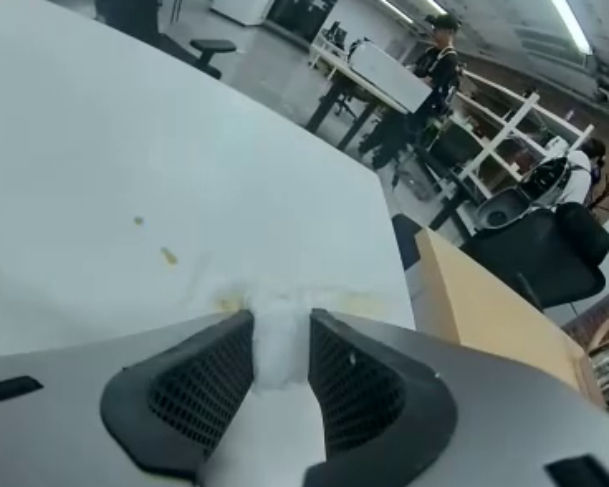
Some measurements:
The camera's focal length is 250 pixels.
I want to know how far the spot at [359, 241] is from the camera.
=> 0.214 m.
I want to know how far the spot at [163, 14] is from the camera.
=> 2.519 m.
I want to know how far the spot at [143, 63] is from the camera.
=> 0.189 m.
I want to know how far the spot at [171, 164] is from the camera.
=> 0.144 m.
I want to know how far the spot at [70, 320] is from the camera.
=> 0.073 m.
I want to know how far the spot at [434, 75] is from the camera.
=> 1.614 m.
